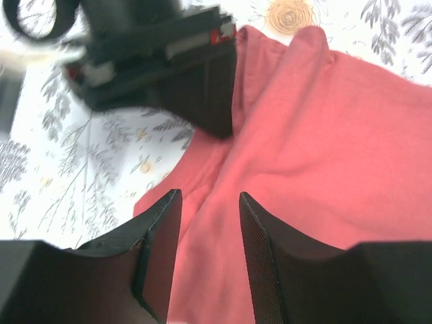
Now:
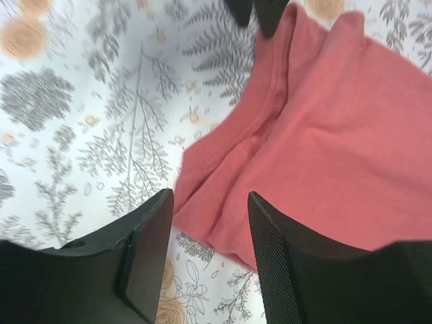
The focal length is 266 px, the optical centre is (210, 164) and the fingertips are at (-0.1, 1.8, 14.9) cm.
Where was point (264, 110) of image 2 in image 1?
[218, 151]
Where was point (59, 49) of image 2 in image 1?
[15, 116]
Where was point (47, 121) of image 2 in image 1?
[5, 185]
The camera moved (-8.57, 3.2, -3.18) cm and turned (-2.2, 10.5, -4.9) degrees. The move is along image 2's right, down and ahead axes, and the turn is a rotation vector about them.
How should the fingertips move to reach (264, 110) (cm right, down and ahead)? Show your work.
Match in image 1: (218, 151)
Lens distortion: small
Without the rotation = (218, 151) rotated by (2.2, -10.5, 4.9) degrees = (170, 139)
Disparity in x = 170 − 264 = -94 px
Pixels from centre = 170 − 210 = -40 px
Depth = (focal length × move right − pixels from centre × move ahead) ÷ disparity = (266 × (-8.57) − (-40) × (-3.18)) ÷ (-94) = (-2279.62 − 127.2) ÷ (-94) = -2406.82 ÷ (-94) = 25.6 cm
Right of the camera = (x − centre x) × depth ÷ focal length = (264 − 210) × 25.6 ÷ 266 = 5.2 cm
Down from the camera = (y − centre y) × depth ÷ focal length = (110 − 164) × 25.6 ÷ 266 = -5.2 cm
Offset = (right, down, depth) − fingertips = (5.2, -5.2, 25.6) − (-0.1, 1.8, 14.9) = (5.3, -7.0, 10.7) cm
Between the fingers? no
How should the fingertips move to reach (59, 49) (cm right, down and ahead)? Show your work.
Match in image 1: (15, 116)
Lens distortion: small
Without the rotation = (15, 116) rotated by (2.2, -10.5, 4.9) degrees = (-69, 74)
Disparity in x = -69 − 59 = -128 px
Pixels from centre = -69 − 210 = -279 px
Depth = (focal length × move right − pixels from centre × move ahead) ÷ disparity = (266 × (-8.57) − (-279) × (-3.18)) ÷ (-128) = (-2279.62 − 887.22) ÷ (-128) = -3166.84 ÷ (-128) = 24.7 cm
Right of the camera ≈ -14.3 cm
Down from the camera ≈ -10.9 cm
Offset = (right, down, depth) − fingertips = (-14.3, -10.9, 24.7) − (-0.1, 1.8, 14.9) = (-14.2, -12.7, 9.8) cm
Between the fingers? no
